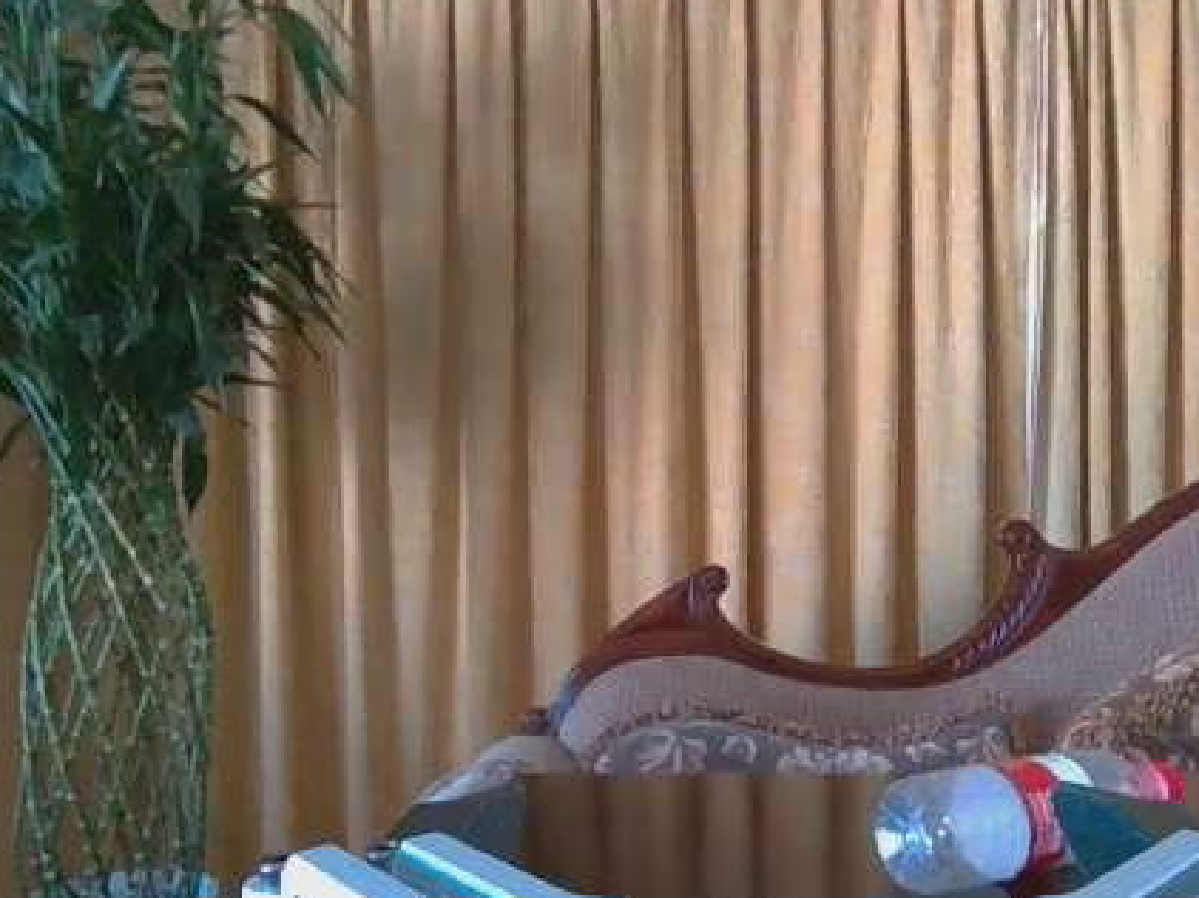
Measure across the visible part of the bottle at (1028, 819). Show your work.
True span ≈ 6.0 cm
Opposite edges: (1019, 760), (1037, 872)
Span in the image = √((1037 − 1019)² + (872 − 760)²) = 113 px
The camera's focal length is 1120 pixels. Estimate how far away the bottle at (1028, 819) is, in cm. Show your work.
Depth = focal length × true span ÷ span in the image = 1120 × 6.0 ÷ 113 = 59.5 cm
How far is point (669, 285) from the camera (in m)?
2.524
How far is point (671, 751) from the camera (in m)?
1.739
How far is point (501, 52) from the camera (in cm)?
250.3
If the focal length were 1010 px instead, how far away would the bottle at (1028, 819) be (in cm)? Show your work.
Depth = focal length × true span ÷ span in the image = 1010 × 6.0 ÷ 113 = 53.6 cm
